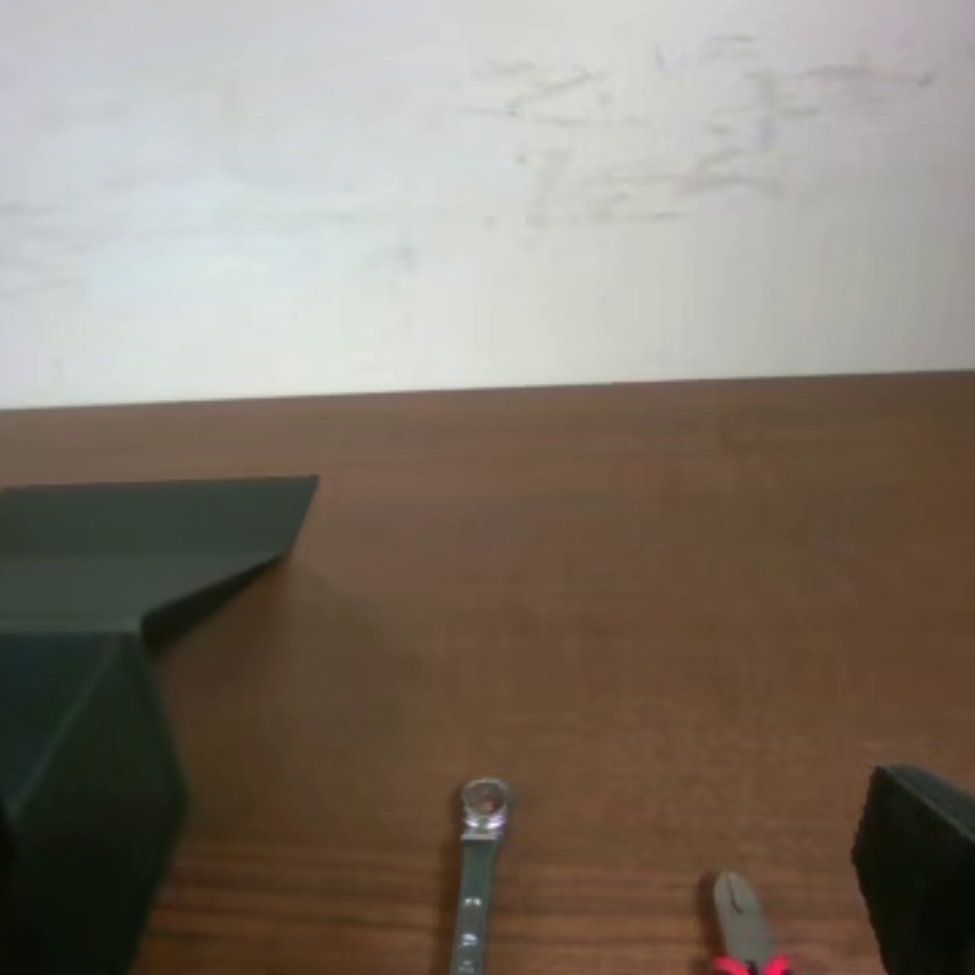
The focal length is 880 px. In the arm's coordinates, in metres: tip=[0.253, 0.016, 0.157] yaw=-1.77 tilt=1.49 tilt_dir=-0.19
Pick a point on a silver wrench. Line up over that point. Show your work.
Silver wrench: at (475, 868)
Going straight down, the gripper lands: below the picture
Error right in the picture ≈ 0.000 m
Error up in the picture ≈ 0.134 m
Picture right, in the arm's axes = (cos(yaw), sin(yaw)) = (cos(-1.77), sin(-1.77)) = (-0.198, -0.980)
Picture up, in the arm's axes = (-sin(yaw), cos(yaw)) = (0.980, -0.198)
Move = error right * picture right + error up * picture up = 0.000 * (-0.198, -0.980) + 0.134 * (0.980, -0.198) = (0.131, -0.027) m
Goal = tip + move = (0.253, 0.016) + (0.131, -0.027) = (0.384, -0.011) m
Distance to move = sqrt(0.131^2 + (-0.027)^2) = 0.134 m
Already lined up (within 0.02 m)? 0.134 >= 0.02, so no
